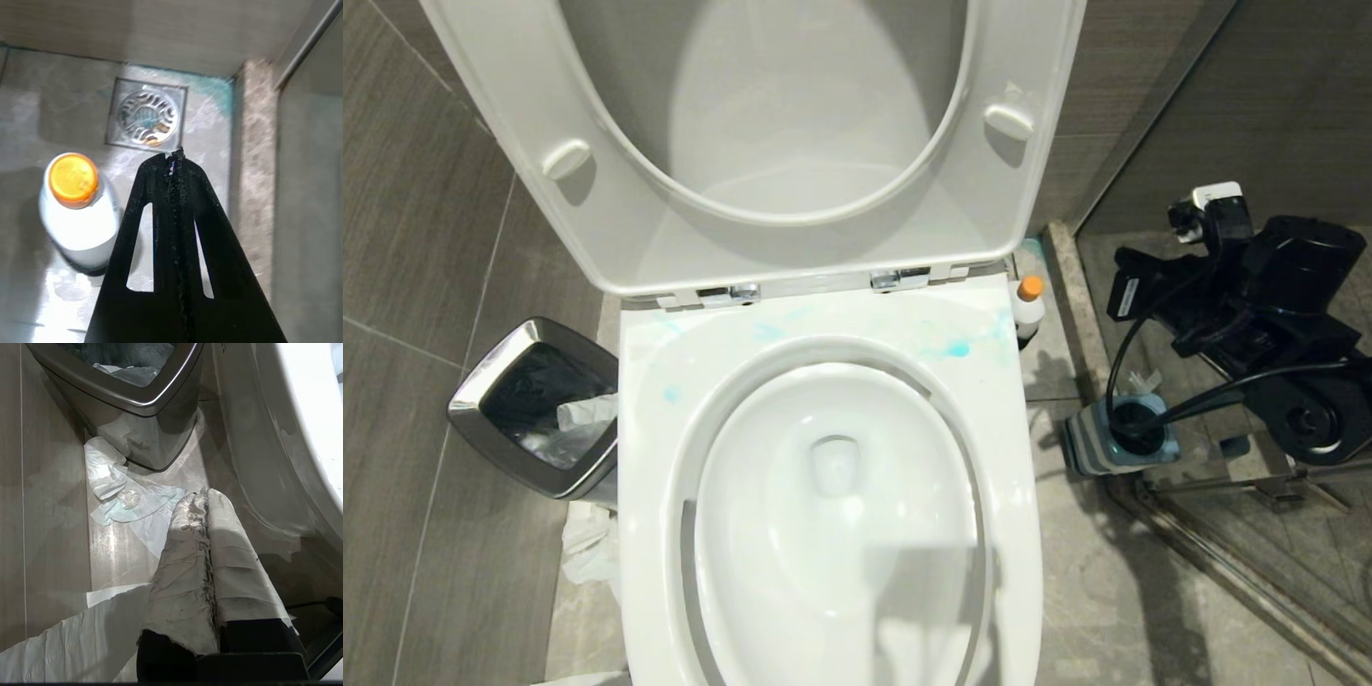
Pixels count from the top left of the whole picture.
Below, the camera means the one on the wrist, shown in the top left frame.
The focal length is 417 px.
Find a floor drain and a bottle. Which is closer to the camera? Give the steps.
Floor drain: pixel (148, 114), depth ≈ 57.9 cm
Bottle: pixel (78, 211), depth ≈ 27.6 cm
Compare the depths: 27.6 < 57.9
Closer to the camera: bottle
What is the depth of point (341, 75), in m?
0.43
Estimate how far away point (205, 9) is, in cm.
46.8
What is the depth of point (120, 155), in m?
0.56
